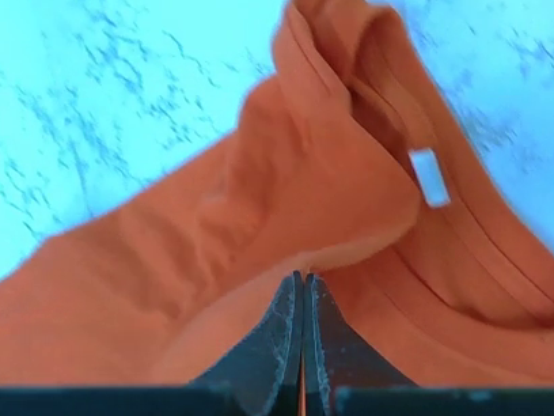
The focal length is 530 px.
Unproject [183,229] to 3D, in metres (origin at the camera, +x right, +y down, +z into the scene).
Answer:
(-0.057, 0.013, 0.331)

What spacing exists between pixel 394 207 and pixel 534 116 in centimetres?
7.8

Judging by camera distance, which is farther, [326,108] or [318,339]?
[326,108]

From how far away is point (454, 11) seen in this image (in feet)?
0.869

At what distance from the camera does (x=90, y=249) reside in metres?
0.360

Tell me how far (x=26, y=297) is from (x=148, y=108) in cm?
16.7

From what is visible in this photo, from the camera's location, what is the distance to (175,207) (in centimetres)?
33.7

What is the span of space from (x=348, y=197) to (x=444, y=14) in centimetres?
10.7

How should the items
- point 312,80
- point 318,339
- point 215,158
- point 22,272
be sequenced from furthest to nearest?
point 22,272 > point 215,158 > point 312,80 > point 318,339

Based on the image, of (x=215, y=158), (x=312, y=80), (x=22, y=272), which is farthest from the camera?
(x=22, y=272)

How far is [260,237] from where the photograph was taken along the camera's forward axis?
0.958 ft

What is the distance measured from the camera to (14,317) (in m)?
0.408

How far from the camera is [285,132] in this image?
0.286 metres

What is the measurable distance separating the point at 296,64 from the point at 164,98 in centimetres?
13.0

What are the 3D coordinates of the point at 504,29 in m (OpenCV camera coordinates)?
(0.111, -0.087, 0.251)

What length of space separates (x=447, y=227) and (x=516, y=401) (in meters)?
0.225

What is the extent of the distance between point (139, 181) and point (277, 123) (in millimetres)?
127

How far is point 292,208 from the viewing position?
0.282 meters

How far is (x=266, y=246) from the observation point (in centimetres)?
28.9

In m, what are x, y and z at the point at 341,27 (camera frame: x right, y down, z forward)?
(0.033, -0.091, 0.268)

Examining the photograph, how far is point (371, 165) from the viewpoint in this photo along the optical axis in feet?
0.830

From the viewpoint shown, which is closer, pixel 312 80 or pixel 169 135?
pixel 312 80

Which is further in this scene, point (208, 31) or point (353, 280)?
point (208, 31)
